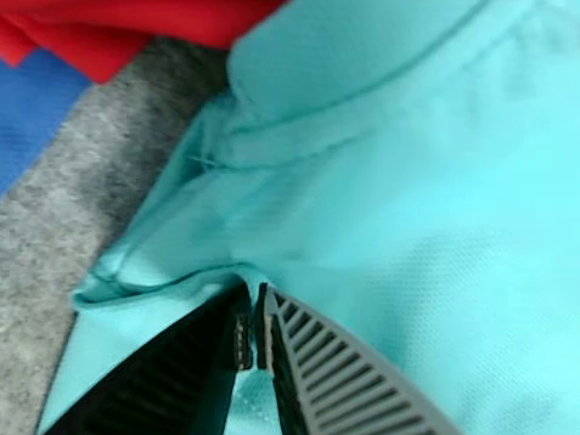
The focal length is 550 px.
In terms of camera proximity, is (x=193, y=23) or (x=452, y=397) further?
(x=452, y=397)

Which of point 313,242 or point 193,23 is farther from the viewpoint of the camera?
point 313,242

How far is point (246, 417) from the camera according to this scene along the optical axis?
140mm

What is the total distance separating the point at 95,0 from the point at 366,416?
77 mm

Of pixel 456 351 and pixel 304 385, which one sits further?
pixel 456 351

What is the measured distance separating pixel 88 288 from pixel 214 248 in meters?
0.038

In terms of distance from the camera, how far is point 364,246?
125mm

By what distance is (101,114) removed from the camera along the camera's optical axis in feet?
0.409

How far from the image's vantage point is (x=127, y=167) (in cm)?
13.0

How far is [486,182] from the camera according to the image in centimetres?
11.9

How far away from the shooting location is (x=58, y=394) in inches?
6.06

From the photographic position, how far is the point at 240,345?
116 mm

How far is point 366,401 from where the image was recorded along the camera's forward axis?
0.293 feet

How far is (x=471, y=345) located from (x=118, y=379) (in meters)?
0.084

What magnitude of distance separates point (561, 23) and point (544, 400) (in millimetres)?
89

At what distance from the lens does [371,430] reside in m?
0.084

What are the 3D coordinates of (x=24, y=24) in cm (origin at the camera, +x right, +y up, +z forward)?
(-4.7, 3.4, 9.7)

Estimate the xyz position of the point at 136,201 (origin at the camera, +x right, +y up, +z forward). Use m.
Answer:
(-0.037, 0.004, 0.134)

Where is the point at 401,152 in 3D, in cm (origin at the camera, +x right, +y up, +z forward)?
(2.3, 1.3, 11.5)

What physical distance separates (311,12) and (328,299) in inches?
2.64
